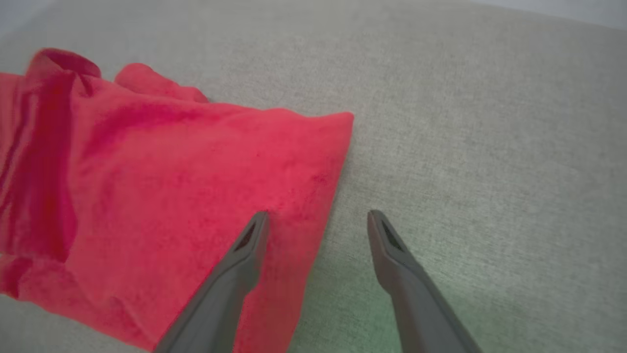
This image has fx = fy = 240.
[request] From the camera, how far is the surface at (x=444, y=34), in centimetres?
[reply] 21.2 centimetres
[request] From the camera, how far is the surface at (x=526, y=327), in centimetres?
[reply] 11.2 centimetres
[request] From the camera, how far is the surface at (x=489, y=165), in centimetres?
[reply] 14.8 centimetres
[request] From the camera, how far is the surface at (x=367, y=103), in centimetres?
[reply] 17.8 centimetres
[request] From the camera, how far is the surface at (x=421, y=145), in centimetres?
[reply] 15.8 centimetres
